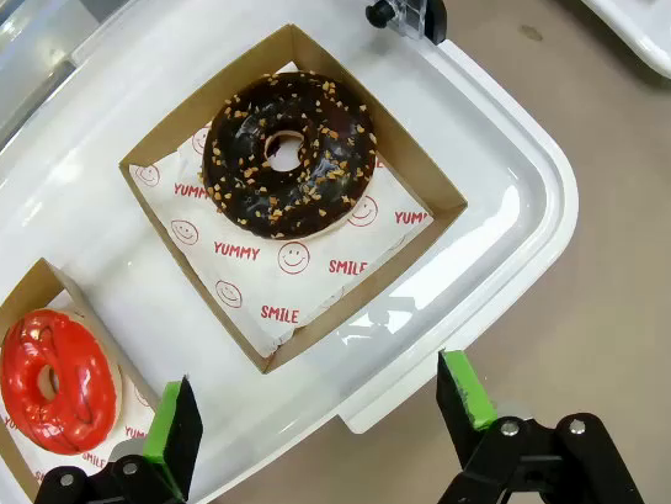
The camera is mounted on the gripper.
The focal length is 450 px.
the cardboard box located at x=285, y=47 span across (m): 0.138
